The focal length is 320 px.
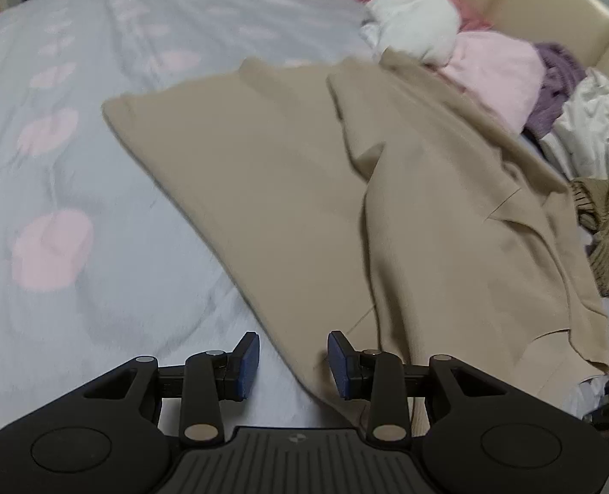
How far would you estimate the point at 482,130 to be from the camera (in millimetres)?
353

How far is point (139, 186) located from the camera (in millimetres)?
197

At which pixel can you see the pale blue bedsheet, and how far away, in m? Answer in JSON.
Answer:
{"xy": [131, 251], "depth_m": 0.171}

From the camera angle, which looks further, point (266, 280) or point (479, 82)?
point (479, 82)

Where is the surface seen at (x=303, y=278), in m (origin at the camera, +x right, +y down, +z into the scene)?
(0.000, 0.019, 0.190)

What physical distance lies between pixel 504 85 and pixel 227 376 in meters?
0.601

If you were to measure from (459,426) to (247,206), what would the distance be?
7.20 inches

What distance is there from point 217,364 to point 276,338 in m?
0.075

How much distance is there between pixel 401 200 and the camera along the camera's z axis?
225 millimetres

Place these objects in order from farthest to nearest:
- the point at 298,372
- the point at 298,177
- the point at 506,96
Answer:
the point at 506,96 > the point at 298,177 > the point at 298,372

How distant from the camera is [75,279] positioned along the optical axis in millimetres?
150

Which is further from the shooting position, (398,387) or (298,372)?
(298,372)

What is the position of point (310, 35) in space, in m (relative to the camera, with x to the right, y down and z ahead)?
(0.012, -0.349, 0.438)

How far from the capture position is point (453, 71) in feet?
1.474

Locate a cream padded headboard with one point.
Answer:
[552, 20]

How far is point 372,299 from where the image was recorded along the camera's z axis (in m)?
0.195

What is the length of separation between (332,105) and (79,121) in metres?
0.254

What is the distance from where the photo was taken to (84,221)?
0.171 meters

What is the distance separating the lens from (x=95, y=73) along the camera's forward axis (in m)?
0.263
